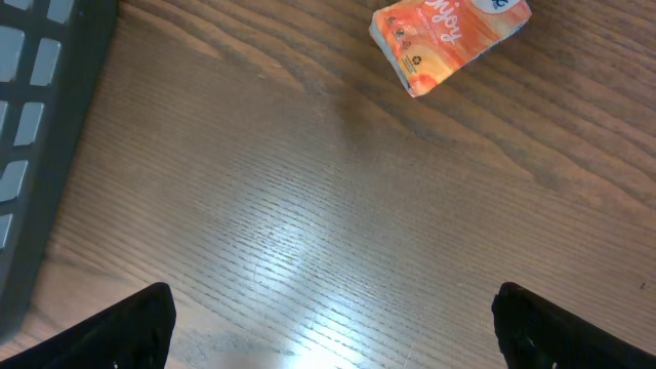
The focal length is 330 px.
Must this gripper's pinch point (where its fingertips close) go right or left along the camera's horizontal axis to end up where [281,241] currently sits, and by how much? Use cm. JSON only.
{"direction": "left", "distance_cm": 3.4}

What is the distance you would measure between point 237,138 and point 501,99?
0.576 ft

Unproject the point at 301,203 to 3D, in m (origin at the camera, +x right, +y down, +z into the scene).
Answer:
(-0.020, 0.013, 0.232)

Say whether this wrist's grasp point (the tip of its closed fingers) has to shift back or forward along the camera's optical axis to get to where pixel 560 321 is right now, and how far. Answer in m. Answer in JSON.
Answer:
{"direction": "back", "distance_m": 0.026}

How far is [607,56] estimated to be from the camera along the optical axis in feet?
0.66

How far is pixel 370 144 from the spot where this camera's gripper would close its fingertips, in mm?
143

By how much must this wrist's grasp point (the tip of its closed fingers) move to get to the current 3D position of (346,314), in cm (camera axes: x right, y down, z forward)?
(1.3, 6.0, 14.6)

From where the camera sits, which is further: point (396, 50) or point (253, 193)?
point (253, 193)

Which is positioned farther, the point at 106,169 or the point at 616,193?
the point at 106,169

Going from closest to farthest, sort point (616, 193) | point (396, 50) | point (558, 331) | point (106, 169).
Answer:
point (558, 331) → point (396, 50) → point (616, 193) → point (106, 169)

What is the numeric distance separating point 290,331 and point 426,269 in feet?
0.36

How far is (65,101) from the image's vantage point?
0.21 meters

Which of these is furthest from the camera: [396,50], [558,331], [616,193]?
[616,193]

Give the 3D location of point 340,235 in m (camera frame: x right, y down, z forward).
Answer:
(0.007, 0.035, 0.233)

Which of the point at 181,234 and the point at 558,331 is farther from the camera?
the point at 181,234

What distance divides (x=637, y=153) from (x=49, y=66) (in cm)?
35.2

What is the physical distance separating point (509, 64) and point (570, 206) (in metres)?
0.10

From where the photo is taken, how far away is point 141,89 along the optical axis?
23.2 cm

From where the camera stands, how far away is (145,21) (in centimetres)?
22.5

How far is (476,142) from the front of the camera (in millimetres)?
215

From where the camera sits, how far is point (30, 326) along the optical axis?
0.27m

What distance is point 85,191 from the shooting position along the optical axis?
248mm

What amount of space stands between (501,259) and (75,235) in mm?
314

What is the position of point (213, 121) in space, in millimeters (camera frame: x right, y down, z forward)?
(-81, -44, 230)

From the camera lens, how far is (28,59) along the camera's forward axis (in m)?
0.17

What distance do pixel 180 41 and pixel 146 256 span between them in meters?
0.16

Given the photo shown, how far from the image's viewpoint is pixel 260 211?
9.30 inches
